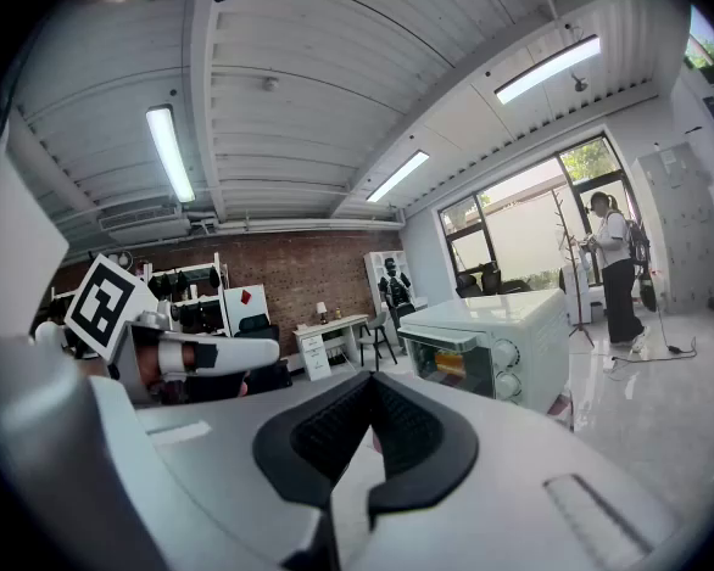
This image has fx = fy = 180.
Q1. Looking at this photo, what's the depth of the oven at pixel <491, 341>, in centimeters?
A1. Approx. 28.0 centimeters.

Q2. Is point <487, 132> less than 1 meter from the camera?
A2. No.

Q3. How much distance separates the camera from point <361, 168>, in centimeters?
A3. Approx. 234.2 centimeters.

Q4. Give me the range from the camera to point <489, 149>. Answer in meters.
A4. Approx. 2.032 meters.

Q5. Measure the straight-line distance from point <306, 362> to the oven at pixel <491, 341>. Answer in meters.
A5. Approx. 2.665 meters.

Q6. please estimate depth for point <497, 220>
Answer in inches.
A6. Approx. 103.4 inches.

